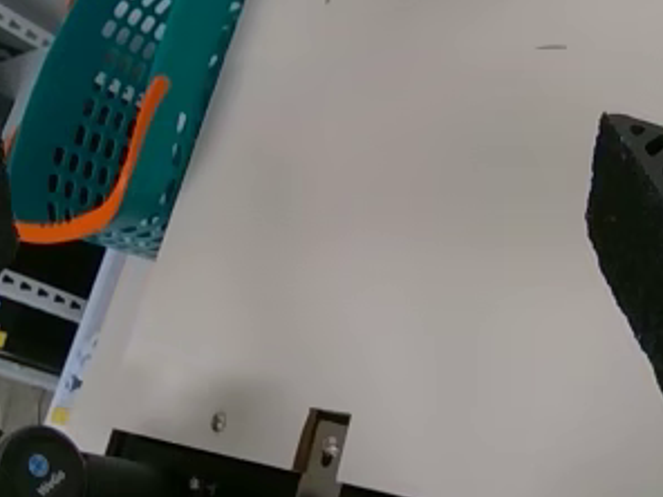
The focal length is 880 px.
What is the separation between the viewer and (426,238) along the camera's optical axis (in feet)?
1.855

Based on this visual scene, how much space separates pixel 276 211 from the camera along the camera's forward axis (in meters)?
0.688

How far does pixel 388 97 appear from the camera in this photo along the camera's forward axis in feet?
2.110

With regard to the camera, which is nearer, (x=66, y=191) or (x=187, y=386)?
(x=187, y=386)

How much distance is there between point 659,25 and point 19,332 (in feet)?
4.189

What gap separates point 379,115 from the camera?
0.644 metres

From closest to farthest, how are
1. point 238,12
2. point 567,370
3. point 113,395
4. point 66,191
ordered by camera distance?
point 567,370
point 113,395
point 238,12
point 66,191

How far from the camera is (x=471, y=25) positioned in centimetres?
60.8

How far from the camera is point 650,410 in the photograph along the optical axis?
42.4 cm

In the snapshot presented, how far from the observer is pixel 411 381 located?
1.751 feet

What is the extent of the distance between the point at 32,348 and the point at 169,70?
91.2cm

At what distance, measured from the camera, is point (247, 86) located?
0.786 metres

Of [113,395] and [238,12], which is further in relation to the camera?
[238,12]

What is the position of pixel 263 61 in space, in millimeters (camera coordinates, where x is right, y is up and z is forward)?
(-61, 169, 784)

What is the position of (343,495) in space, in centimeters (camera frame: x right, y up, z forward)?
(0.8, -14.6, 54.2)

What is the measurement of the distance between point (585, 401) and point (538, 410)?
2.7 centimetres

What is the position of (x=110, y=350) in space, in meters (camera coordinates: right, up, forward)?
(-0.199, -0.090, 0.812)

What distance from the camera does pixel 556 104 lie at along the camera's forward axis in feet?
1.734

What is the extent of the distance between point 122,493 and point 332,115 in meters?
0.311

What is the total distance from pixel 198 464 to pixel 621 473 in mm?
322

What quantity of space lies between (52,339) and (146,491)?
97.9cm

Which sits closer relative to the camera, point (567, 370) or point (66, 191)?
point (567, 370)

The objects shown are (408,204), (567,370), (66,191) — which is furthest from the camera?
(66,191)
